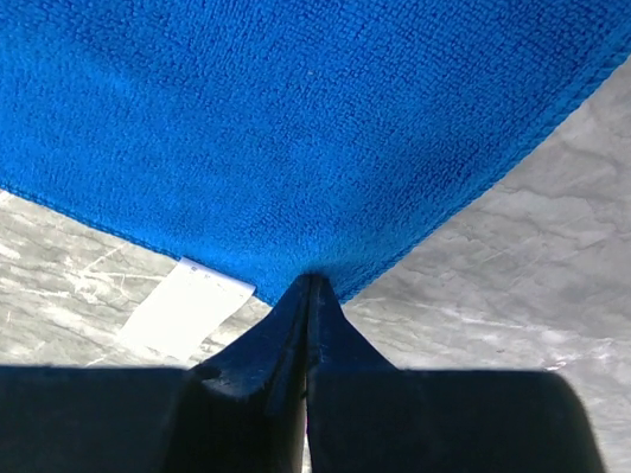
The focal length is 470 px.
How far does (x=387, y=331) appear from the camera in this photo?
16.3 cm

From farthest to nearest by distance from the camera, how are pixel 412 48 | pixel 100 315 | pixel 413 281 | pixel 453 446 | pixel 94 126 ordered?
pixel 100 315
pixel 413 281
pixel 94 126
pixel 412 48
pixel 453 446

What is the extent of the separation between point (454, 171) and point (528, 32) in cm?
3.4

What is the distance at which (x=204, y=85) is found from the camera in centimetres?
10.3

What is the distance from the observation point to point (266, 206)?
126 mm

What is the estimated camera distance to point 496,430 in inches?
1.22

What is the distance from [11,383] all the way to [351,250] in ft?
0.339

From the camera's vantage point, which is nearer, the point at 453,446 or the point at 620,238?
the point at 453,446

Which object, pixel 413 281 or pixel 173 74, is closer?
pixel 173 74

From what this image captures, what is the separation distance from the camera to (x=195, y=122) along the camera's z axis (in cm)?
11.0

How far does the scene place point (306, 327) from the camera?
0.339ft

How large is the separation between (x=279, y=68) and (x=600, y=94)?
0.215ft

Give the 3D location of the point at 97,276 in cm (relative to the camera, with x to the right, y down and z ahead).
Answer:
(-7.8, 1.4, 16.8)

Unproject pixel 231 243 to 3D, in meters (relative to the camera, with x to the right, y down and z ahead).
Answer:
(-0.025, 0.002, 0.139)

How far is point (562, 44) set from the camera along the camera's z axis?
8.5cm

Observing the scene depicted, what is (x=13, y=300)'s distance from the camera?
19.1 centimetres

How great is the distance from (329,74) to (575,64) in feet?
0.158

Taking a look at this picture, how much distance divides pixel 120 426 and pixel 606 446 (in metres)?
0.235

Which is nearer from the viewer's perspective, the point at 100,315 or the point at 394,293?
the point at 394,293

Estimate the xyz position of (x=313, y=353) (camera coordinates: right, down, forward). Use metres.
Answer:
(0.000, 0.022, 0.087)

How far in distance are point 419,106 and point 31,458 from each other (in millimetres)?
89

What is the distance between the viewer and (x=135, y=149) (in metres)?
0.119

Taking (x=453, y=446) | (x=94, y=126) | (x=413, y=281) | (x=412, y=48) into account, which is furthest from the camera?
(x=413, y=281)
